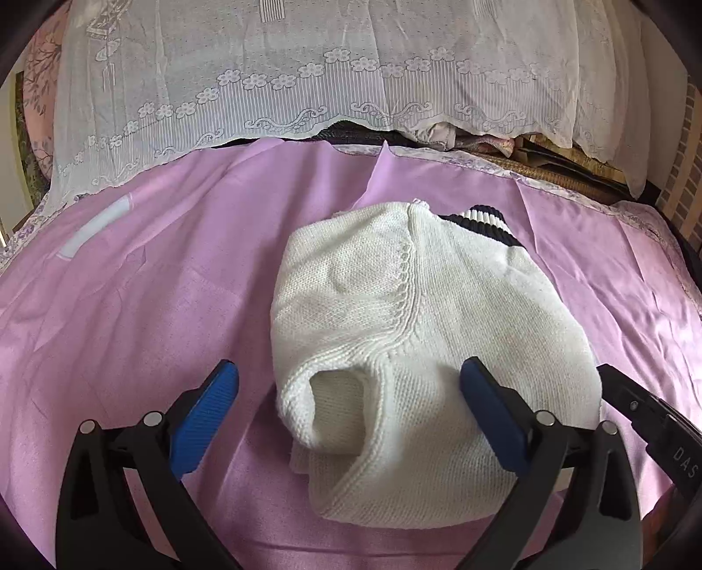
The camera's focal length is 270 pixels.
Not the pixel distance, the real one: how far is pixel 410,313 from pixel 312,390?
A) 0.06 meters B) 0.13 meters
A)
Given the smooth purple bedsheet located at 145,280 and pixel 422,295, return the one farther from the camera.
A) pixel 422,295 B) the smooth purple bedsheet located at 145,280
B)
How far does pixel 422,295 sit from the smooth purple bedsheet located at 145,280?
A) 0.10 meters B) 0.02 meters C) 0.05 meters D) 0.22 meters
D)
